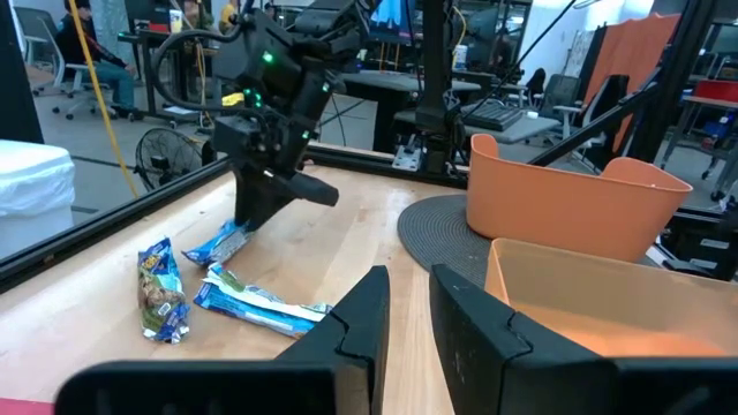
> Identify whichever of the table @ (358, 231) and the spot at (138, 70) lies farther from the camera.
spot at (138, 70)
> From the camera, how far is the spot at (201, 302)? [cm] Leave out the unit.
32.0
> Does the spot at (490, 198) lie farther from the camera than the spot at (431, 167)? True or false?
false
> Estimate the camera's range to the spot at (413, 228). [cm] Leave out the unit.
52.6
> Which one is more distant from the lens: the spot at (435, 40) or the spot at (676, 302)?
spot at (435, 40)
